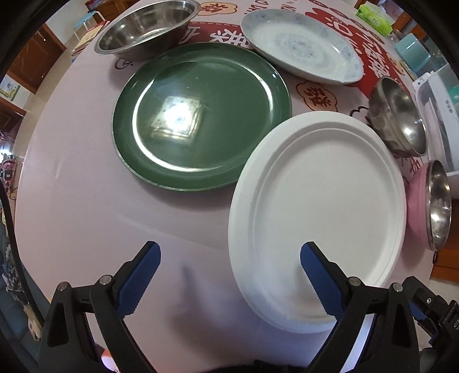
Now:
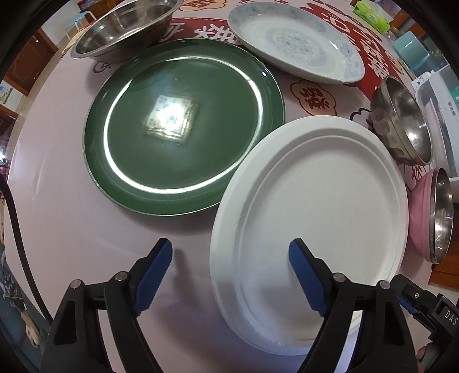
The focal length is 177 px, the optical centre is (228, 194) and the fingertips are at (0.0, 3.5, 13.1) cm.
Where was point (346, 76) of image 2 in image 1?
[346, 77]
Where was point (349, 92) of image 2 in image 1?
[349, 92]
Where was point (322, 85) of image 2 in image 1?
[324, 85]
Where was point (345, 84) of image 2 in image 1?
[345, 84]
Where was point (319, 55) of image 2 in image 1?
[322, 59]
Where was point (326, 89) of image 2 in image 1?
[328, 89]
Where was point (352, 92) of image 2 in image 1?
[353, 92]
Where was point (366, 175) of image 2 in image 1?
[364, 163]
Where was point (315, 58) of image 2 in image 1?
[318, 61]
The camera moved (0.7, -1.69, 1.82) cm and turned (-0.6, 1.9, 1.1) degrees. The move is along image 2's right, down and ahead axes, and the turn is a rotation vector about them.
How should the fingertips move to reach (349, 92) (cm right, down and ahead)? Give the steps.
Same point in image 1: (349, 92)
Lens distortion: too large to triangulate
Estimated depth: about 13.9 cm
Right of the camera: about 13.5 cm
Down from the camera: about -11.4 cm
Offset = (right, down, depth) - fingertips = (13.5, -11.4, 13.9) - (0.0, 3.5, 13.1) = (13.5, -14.9, 0.8) cm
Between the fingers? no
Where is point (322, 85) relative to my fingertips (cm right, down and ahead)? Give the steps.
Same point in image 1: (324, 85)
Lens distortion: too large to triangulate
Estimated depth: about 13.6 cm
Right of the camera: about 9.5 cm
Down from the camera: about -11.1 cm
Offset = (right, down, depth) - fingertips = (9.5, -11.1, 13.6) - (0.0, 3.5, 13.1) = (9.5, -14.6, 0.5) cm
Between the fingers? no
